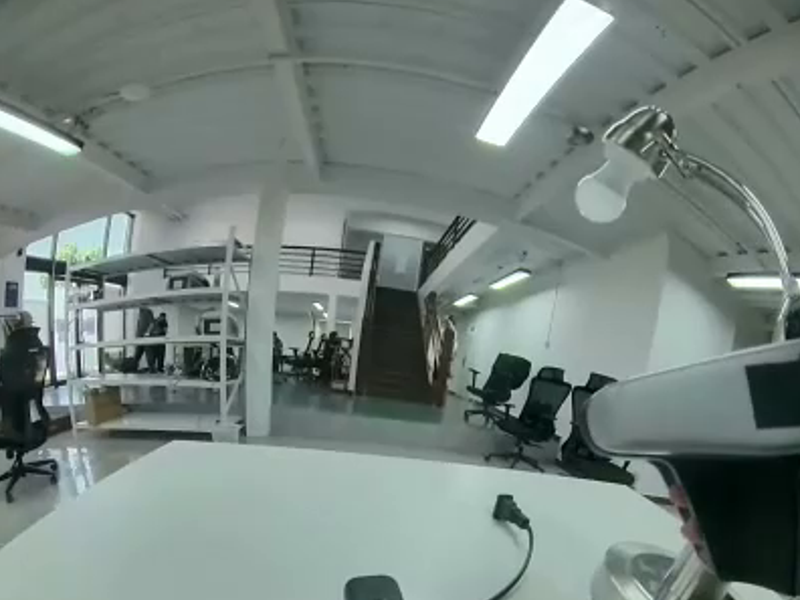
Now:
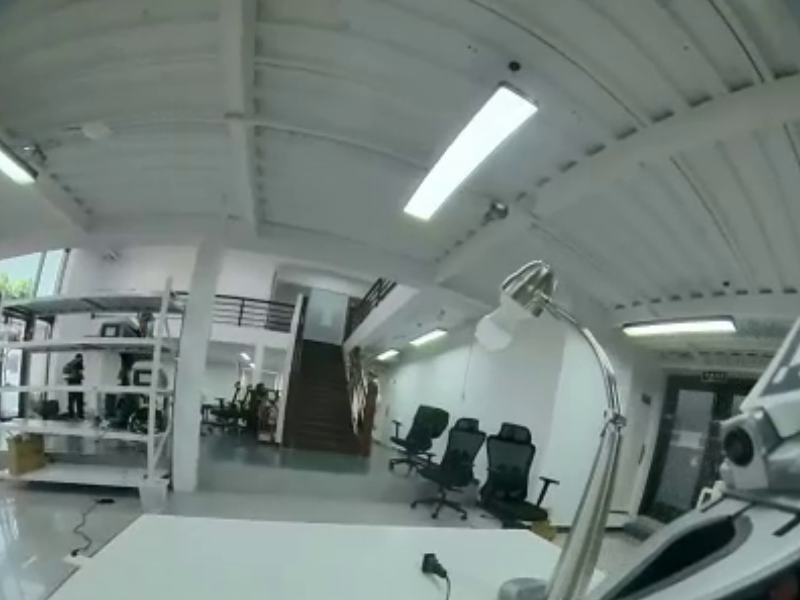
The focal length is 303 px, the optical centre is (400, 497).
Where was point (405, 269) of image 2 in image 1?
[481, 205]
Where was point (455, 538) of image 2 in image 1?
[533, 486]
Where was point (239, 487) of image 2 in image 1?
[311, 434]
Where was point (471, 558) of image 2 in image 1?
[555, 508]
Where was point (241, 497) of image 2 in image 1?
[312, 444]
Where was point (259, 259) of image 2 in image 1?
[325, 205]
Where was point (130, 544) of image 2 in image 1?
[146, 468]
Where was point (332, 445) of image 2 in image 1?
[406, 394]
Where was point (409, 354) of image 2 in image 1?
[488, 299]
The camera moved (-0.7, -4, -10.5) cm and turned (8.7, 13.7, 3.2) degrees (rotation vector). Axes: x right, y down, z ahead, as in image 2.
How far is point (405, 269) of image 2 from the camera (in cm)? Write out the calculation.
Same point in image 1: (481, 205)
Lens distortion: too large to triangulate
Estimated depth ~ 285.2 cm
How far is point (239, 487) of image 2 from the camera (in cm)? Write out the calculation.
Same point in image 1: (311, 434)
Lens distortion: too large to triangulate
Estimated depth ~ 317.8 cm
